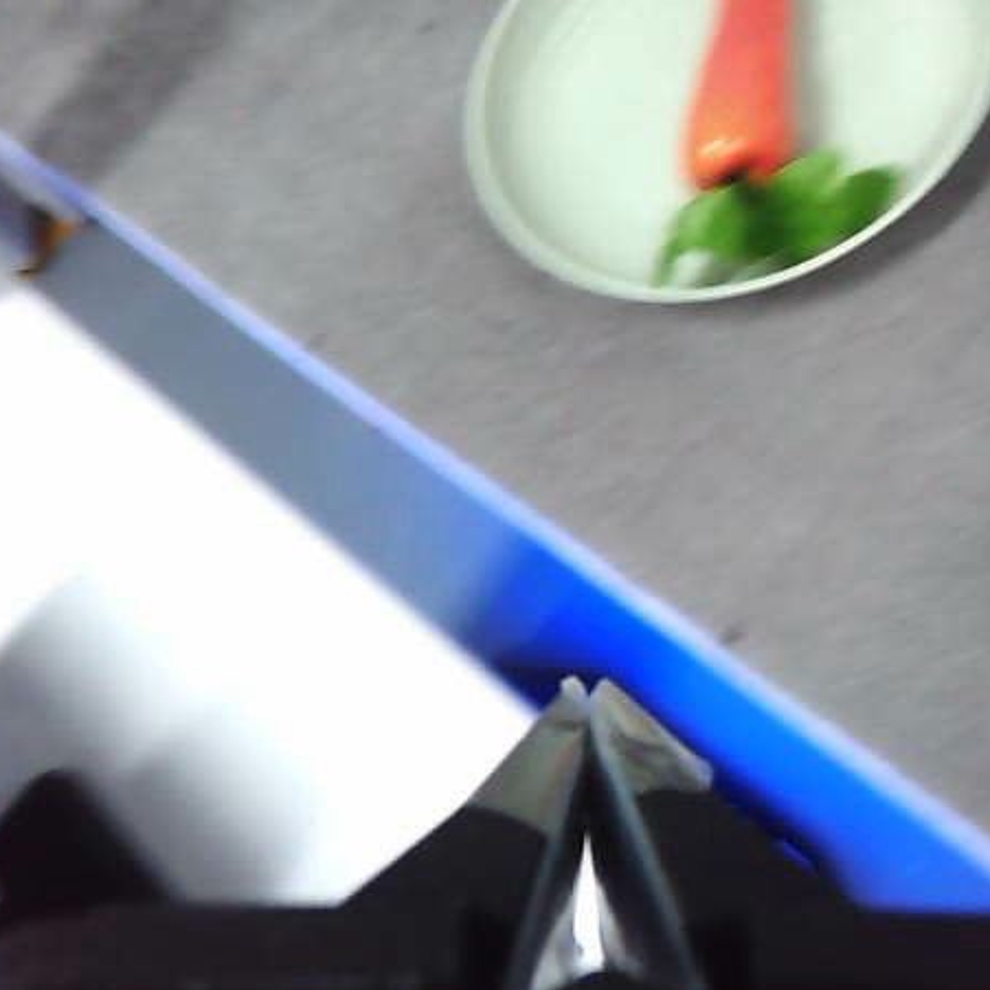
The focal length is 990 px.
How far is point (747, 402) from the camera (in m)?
0.350
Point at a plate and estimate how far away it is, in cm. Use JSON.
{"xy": [580, 93], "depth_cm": 40.8}
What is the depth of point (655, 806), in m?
0.097
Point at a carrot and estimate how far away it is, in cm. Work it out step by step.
Position in the image: (740, 115)
Edge pixels: (696, 94), (791, 94)
Size in pixels = 791 - 696 = 95 px
True size ≈ 3.3 cm
Distance = focal length · true size / size in pixels = 990 · 3.3 / 95 = 34.4 cm
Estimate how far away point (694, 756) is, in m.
0.330
